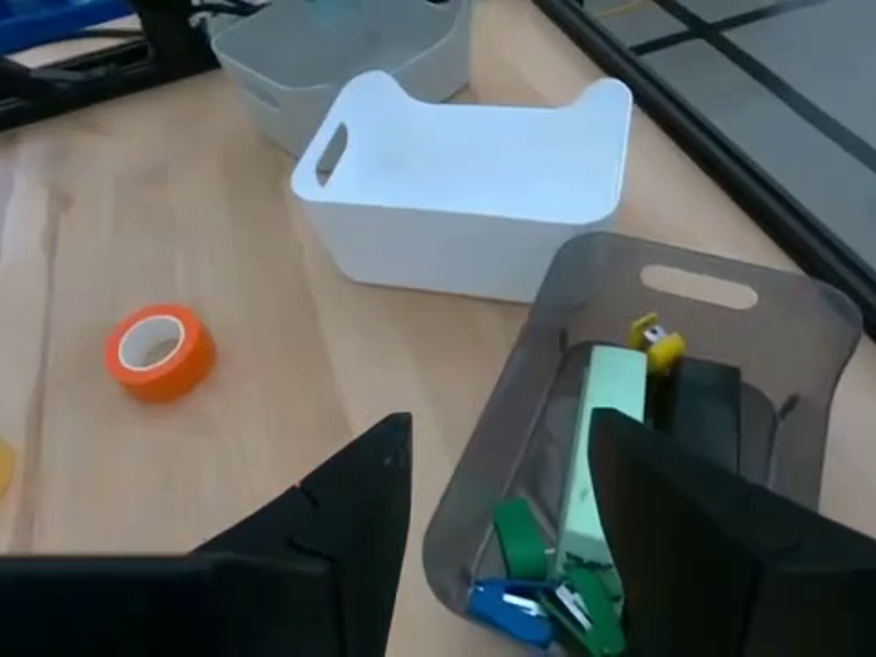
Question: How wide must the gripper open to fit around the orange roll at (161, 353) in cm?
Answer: Maybe 6.0 cm.

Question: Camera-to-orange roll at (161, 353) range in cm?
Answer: Maybe 38.5 cm.

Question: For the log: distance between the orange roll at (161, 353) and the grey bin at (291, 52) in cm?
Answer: ~30.3 cm

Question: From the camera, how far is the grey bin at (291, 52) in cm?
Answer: I'd estimate 52.6 cm.

